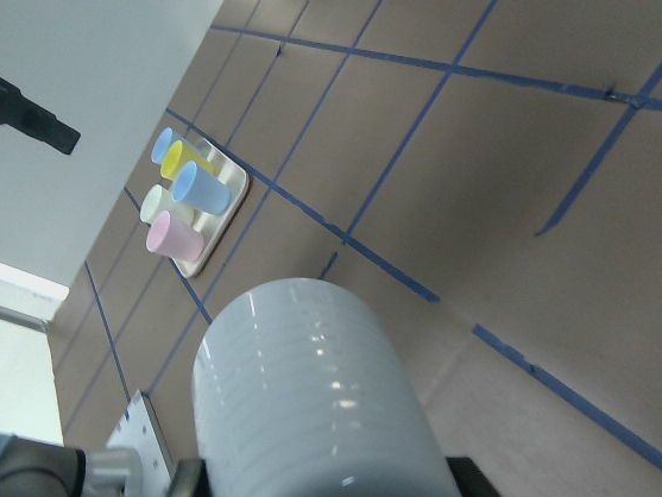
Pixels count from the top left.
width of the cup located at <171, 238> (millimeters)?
About 67 mm
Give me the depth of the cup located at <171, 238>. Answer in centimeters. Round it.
About 96 cm
